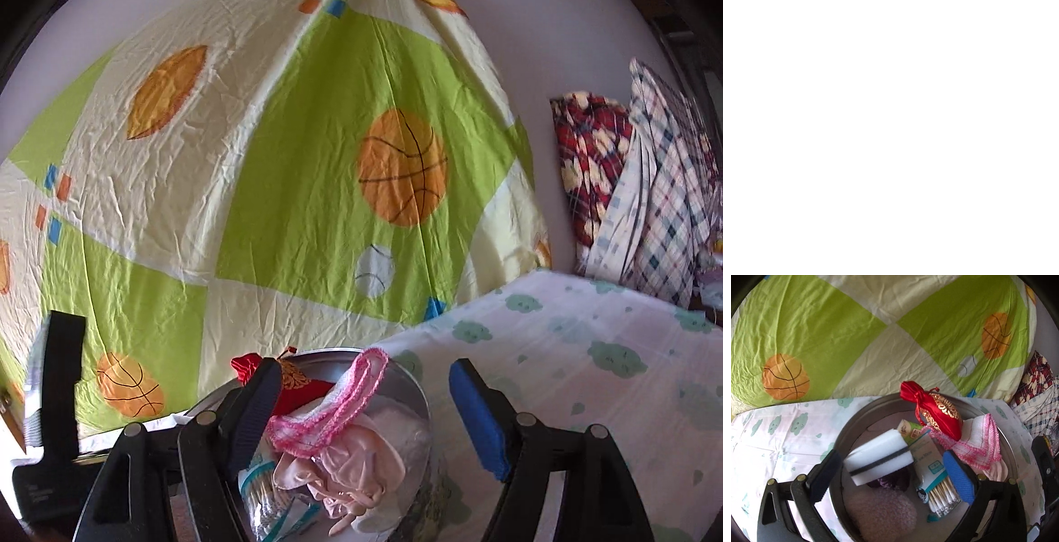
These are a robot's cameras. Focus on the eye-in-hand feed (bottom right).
Operator: Let me know the depth of the round metal tin at (854, 423).
Robot: Around 6.9 inches
Operator: Determine whether point (845, 361) is located at a distance greater than 5 inches from the camera. True or false?
Robot: True
Operator: What's the depth to point (876, 330)?
Robot: Around 7.5 inches
Operator: What's the depth of point (989, 455) in this frame?
Robot: Around 4.9 inches
Operator: Looking at this photo, what's the depth of point (805, 490)?
Robot: Around 2.1 inches
Operator: Which one is closer to the lens, point (937, 421) or point (949, 492), in this image?
Robot: Point (949, 492)
Operator: I want to know how far point (956, 505) is from the camera.
Robot: Around 4.3 inches
